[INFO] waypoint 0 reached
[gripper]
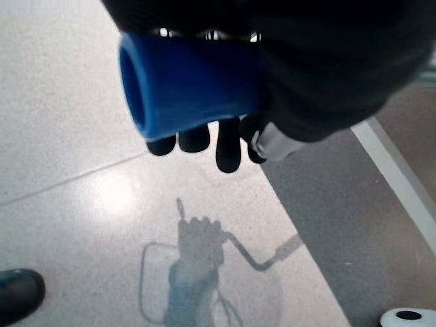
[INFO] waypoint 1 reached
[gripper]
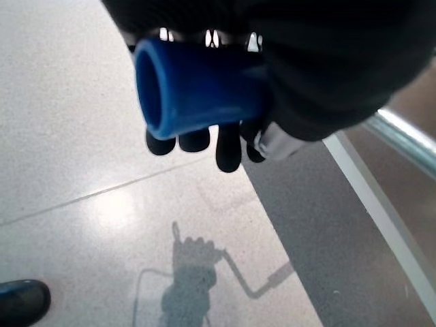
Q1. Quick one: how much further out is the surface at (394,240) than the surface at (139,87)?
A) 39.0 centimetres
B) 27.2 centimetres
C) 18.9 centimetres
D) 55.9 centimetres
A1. B

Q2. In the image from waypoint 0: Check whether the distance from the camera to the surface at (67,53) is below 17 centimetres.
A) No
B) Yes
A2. A

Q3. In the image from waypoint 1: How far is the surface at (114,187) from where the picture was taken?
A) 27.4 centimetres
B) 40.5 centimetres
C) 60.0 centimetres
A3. B

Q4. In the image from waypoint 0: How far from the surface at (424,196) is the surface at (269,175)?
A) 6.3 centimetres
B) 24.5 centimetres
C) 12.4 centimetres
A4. B

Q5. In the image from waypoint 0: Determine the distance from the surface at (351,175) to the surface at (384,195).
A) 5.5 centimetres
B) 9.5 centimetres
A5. B

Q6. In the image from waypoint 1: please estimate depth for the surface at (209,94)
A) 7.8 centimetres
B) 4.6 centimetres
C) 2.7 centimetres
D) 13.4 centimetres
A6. A

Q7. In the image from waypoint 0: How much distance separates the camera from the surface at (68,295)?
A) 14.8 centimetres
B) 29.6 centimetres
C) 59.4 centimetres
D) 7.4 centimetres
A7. B

